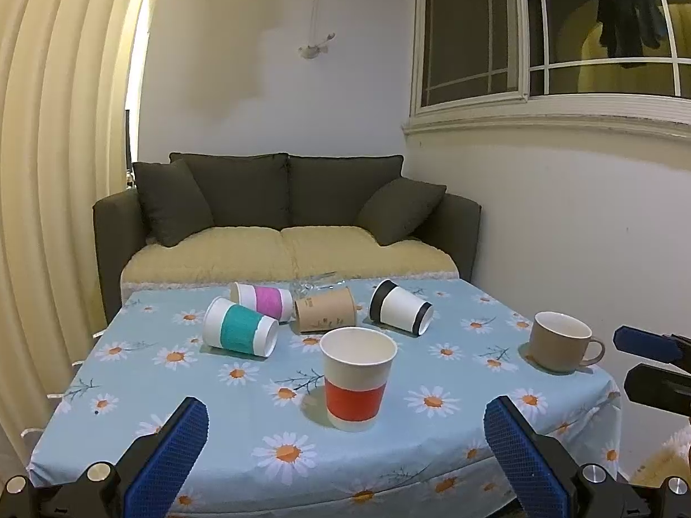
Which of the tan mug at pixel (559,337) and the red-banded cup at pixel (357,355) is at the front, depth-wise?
the red-banded cup

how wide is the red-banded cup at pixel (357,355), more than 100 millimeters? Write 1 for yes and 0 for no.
0

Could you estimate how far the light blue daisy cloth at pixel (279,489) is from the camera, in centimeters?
28.6 centimeters

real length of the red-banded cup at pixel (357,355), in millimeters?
106 millimeters

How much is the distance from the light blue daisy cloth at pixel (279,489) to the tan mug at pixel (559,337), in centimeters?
41.2 centimeters

